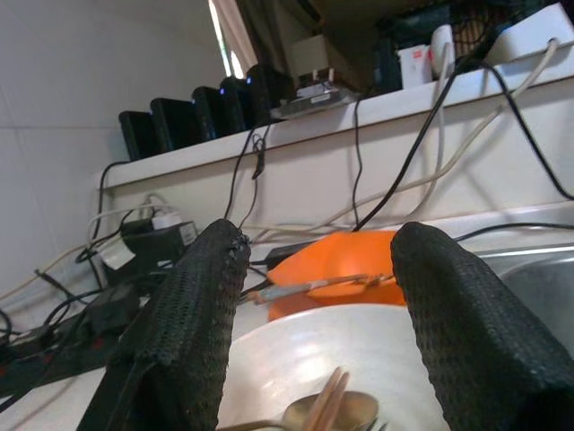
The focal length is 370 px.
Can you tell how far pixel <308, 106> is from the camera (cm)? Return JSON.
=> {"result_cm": 53.2}
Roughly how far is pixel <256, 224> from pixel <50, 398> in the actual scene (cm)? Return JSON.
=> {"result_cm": 40.3}
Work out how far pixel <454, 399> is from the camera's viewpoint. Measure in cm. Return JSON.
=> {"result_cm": 6.9}
